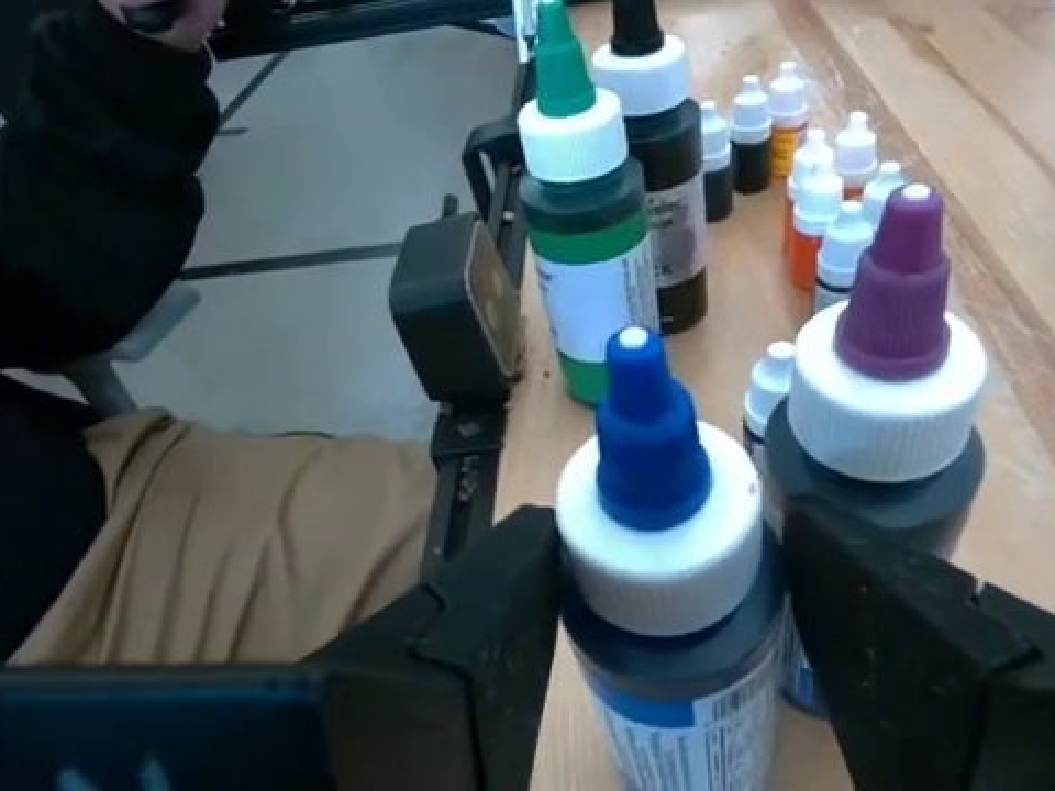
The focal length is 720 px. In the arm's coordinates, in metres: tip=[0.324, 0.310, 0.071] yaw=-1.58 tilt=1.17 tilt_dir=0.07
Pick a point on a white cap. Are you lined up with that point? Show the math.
White cap: pixel (664, 567)
Where the gripper would land if lowered straight down: (675, 524)
Gap right in the image ≈ -0.001 m
Gap up in the image ≈ -0.016 m
Image right, in the arm's axes = (cos(yaw), sin(yaw)) = (cos(-1.58), sin(-1.58)) = (-0.009, -1.000)
Image up, in the arm's axes = (-sin(yaw), cos(yaw)) = (1.000, -0.009)
Move = gap right · image right + gap up · image up = -0.001 · (-0.009, -1.000) + (-0.016) · (1.000, -0.009) = (-0.016, 0.001) m
Goal = tip + move = (0.324, 0.310) + (-0.016, 0.001) = (0.308, 0.311) m
Length of the move = √((-0.016)² + 0.001²) = 0.016 m
Lined up (within 0.02 m)? 0.016 < 0.02, so yes
